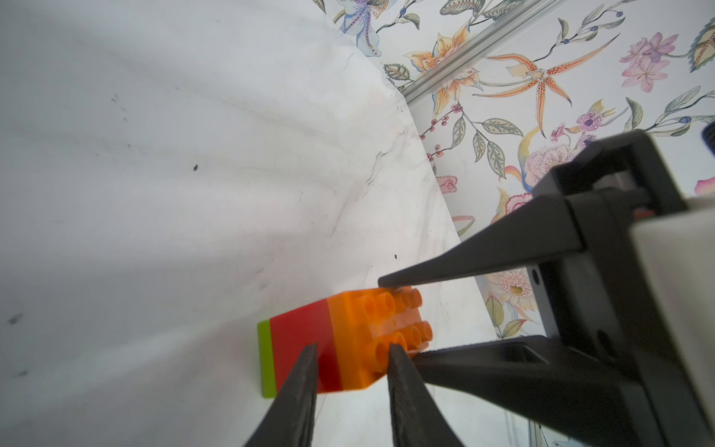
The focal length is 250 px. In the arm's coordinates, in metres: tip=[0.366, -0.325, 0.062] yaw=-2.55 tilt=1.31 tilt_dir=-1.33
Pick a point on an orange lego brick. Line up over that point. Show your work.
Orange lego brick: at (375, 319)
Going straight down, the gripper lands at: (354, 359)
Error right in the picture: about 0.001 m
Error up in the picture: about 0.012 m
Picture right, in the arm's axes = (cos(yaw), sin(yaw)) = (cos(-2.55), sin(-2.55)) = (-0.830, -0.558)
Picture up, in the arm's axes = (-sin(yaw), cos(yaw)) = (0.558, -0.830)
Move = error right * picture right + error up * picture up = 0.001 * (-0.830, -0.558) + 0.012 * (0.558, -0.830) = (0.006, -0.011) m
New position = tip + move = (0.366, -0.325) + (0.006, -0.011) = (0.372, -0.336) m
Length of the move = sqrt(0.006^2 + (-0.011)^2) = 0.013 m
Lined up already (within 0.02 m)? 0.013 < 0.02, so yes
